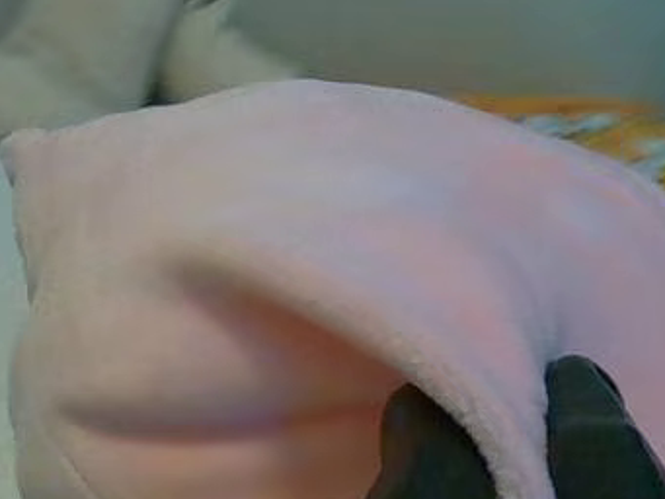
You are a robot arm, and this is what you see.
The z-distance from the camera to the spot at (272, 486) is 11 cm.
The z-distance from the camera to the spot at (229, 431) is 11 cm.
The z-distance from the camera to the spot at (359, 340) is 8 cm.
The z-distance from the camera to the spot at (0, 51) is 107 cm.
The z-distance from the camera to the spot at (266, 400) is 11 cm.
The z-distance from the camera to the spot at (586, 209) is 14 cm.
